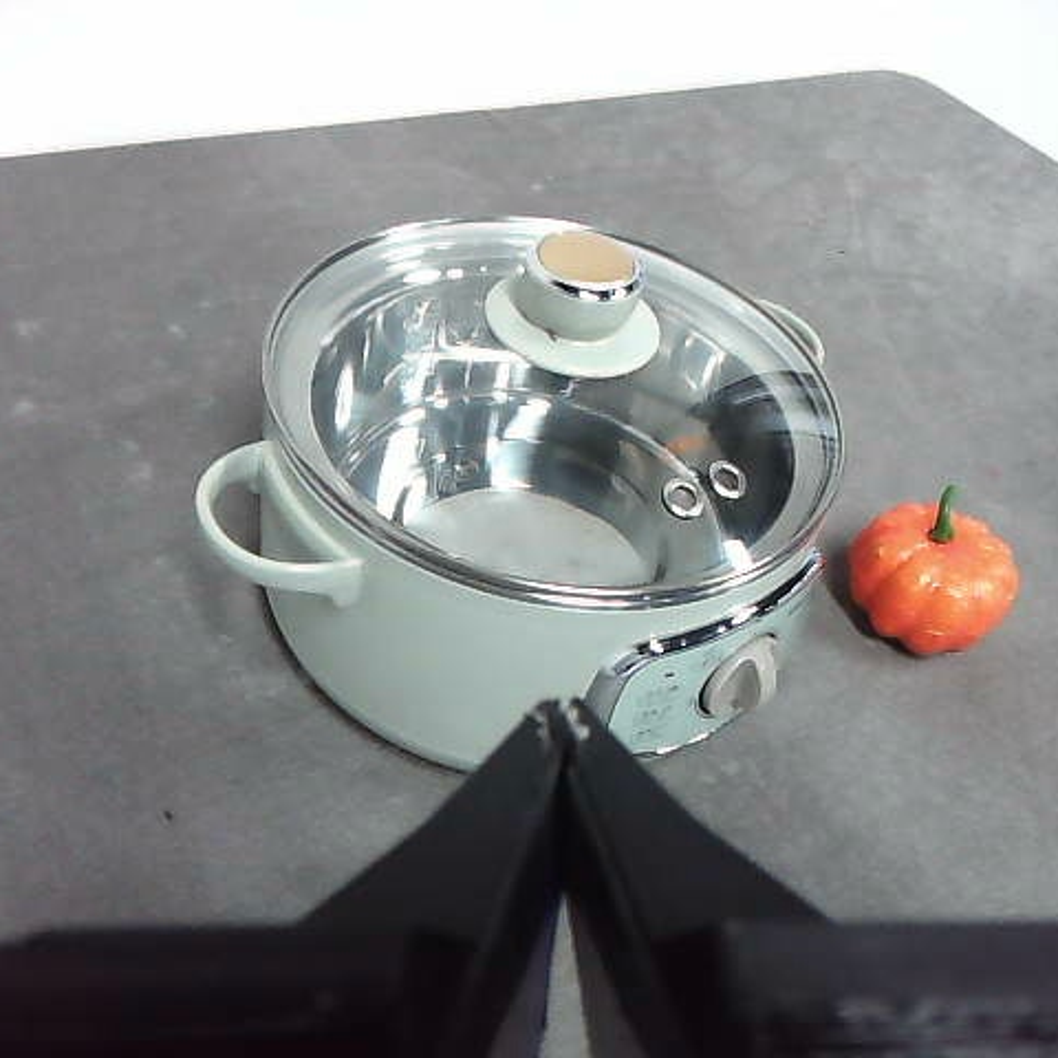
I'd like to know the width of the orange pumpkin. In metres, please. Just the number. 0.079
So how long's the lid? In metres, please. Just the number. 0.235
